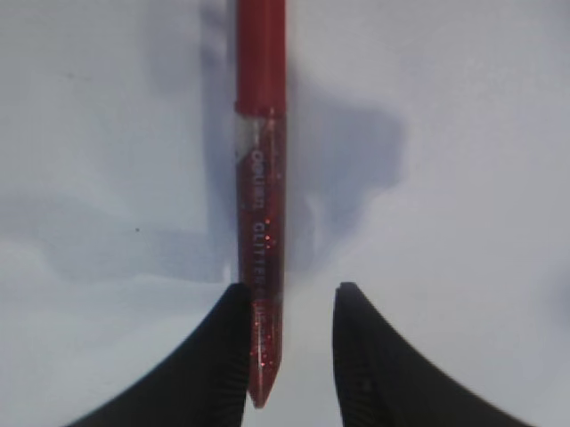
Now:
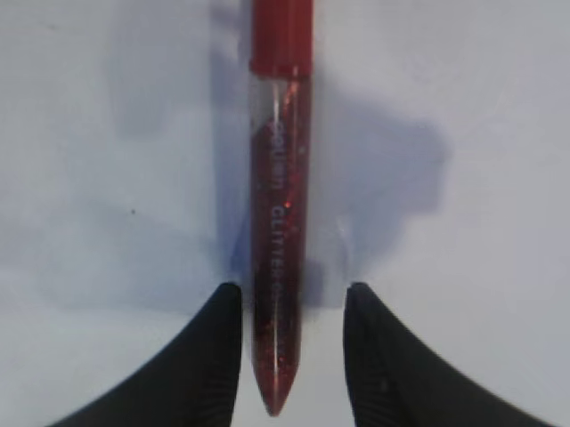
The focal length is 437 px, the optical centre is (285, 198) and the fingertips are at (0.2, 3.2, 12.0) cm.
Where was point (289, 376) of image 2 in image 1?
[272, 371]
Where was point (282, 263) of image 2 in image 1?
[264, 271]
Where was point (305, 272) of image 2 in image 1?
[284, 273]
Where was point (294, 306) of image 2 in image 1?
[275, 306]
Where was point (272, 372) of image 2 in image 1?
[257, 368]
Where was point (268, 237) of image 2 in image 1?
[251, 248]
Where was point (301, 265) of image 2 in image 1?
[280, 271]
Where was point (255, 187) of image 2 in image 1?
[240, 206]
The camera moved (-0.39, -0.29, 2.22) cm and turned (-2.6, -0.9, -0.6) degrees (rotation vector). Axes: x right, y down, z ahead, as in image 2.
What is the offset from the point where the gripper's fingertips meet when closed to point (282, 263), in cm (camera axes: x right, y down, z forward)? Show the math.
Match in image 1: (264, 271)
Lens distortion: small
With the camera's turn undone = (264, 271) rotated by (2.6, 0.9, 0.6) degrees = (270, 251)
Shift in x = 270 − 282 = -12 px
Pixels from centre = 270 − 285 = -15 px
Depth = (focal length × move right − pixels from centre × move ahead) ÷ shift = (437 × (-0.39) − (-15) × 2.22) ÷ (-12) = (-170.43 − (-33.3)) ÷ (-12) = -137.13 ÷ (-12) = 11.4 cm
Right of the camera = (x − centre x) × depth ÷ focal length = (282 − 285) × 11.4 ÷ 437 = -0.1 cm
Down from the camera = (y − centre y) × depth ÷ focal length = (263 − 198) × 11.4 ÷ 437 = 1.7 cm
Offset = (right, down, depth) − fingertips = (-0.1, 1.7, 11.4) − (0.2, 3.2, 12.0) = (-0.3, -1.5, -0.6) cm
Between the fingers? maybe
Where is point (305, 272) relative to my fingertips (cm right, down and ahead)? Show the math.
Match in image 1: (284, 273)
Lens distortion: small
With the camera's turn undone = (284, 273) rotated by (2.6, 0.9, 0.6) degrees = (290, 253)
Shift in y = 253 − 272 = -19 px
Pixels from centre = 253 − 198 = 55 px
Depth = (focal length × move down − pixels from centre × move ahead) ÷ shift = (437 × (-0.29) − 55 × 2.22) ÷ (-19) = (-126.73 − 122.1) ÷ (-19) = -248.83 ÷ (-19) = 13.1 cm
Right of the camera = (x − centre x) × depth ÷ focal length = (305 − 285) × 13.1 ÷ 437 = 0.6 cm
Down from the camera = (y − centre y) × depth ÷ focal length = (272 − 198) × 13.1 ÷ 437 = 2.2 cm
Offset = (right, down, depth) − fingertips = (0.6, 2.2, 13.1) − (0.2, 3.2, 12.0) = (0.4, -1.0, 1.1) cm
Between the fingers? maybe
